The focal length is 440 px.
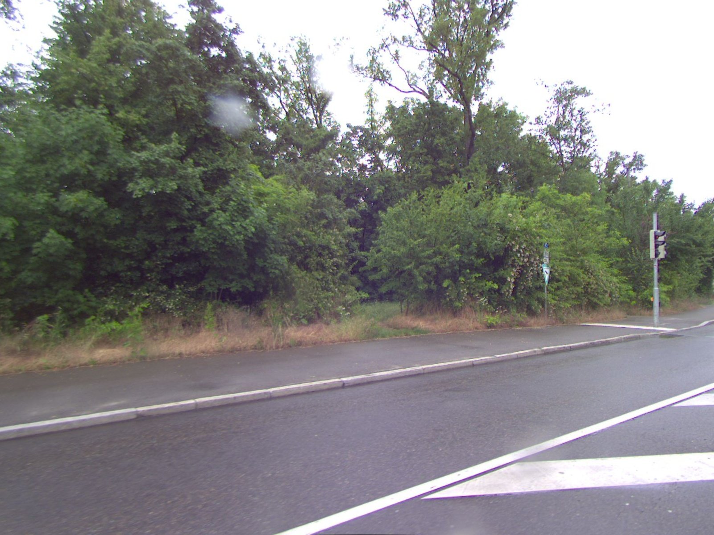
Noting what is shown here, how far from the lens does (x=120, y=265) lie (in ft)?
35.7

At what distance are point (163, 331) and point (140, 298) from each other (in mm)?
987

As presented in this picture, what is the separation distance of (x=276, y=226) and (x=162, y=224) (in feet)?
9.71

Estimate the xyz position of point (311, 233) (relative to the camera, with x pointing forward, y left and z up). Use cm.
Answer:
(1316, 135, 98)

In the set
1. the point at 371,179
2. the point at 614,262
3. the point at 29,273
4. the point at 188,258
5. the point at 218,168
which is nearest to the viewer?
the point at 29,273

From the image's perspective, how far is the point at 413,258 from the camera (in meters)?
14.2

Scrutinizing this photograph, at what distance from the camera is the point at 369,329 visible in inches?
478

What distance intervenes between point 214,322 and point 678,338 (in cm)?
1214

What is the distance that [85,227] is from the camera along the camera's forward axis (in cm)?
1000

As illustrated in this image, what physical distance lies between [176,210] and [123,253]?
6.23 feet

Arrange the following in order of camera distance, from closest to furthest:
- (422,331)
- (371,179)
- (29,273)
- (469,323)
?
(29,273) → (422,331) → (469,323) → (371,179)

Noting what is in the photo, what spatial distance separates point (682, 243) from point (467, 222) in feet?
51.6

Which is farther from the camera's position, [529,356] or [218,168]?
[218,168]

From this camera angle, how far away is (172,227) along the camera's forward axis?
1155 centimetres

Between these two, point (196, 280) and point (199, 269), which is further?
point (199, 269)

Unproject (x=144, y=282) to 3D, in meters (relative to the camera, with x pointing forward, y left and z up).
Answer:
(11.31, 5.39, -0.37)

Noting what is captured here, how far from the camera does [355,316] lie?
39.9 ft

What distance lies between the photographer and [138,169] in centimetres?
1025

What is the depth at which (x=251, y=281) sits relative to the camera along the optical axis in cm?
1209

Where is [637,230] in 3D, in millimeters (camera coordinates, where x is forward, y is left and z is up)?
(20968, -13579, 1739)

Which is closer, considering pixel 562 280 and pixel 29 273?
pixel 29 273

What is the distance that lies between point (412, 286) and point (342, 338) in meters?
3.89

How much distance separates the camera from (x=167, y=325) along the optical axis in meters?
11.1
